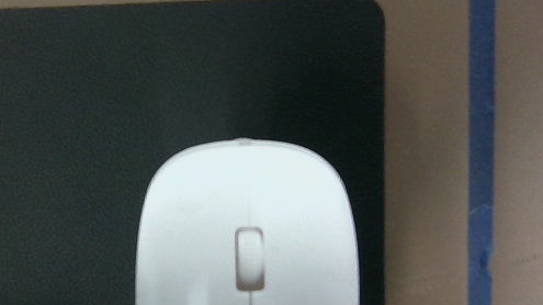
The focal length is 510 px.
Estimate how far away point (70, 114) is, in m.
0.187
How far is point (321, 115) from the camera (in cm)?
18.8
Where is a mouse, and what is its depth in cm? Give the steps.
Location: (247, 251)
Opposite edges: (136, 277), (358, 277)
Size in pixels = 358 - 136 = 222 px
Actual size ~ 5.7 cm
Depth = focal length * actual size / size in pixels = 510 * 5.7 / 222 = 13.1 cm
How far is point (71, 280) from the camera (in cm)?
19.6
